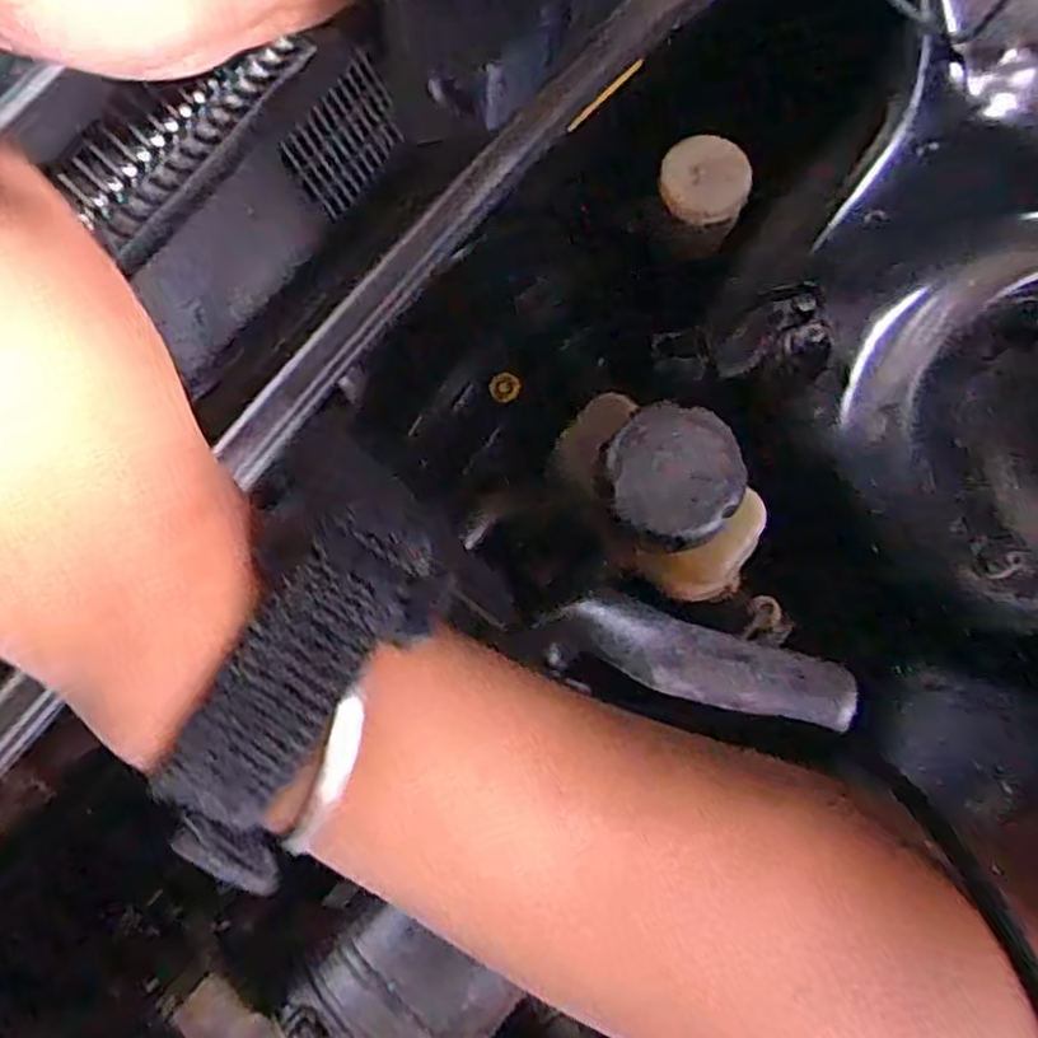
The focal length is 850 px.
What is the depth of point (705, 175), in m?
0.448
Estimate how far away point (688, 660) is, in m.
0.327
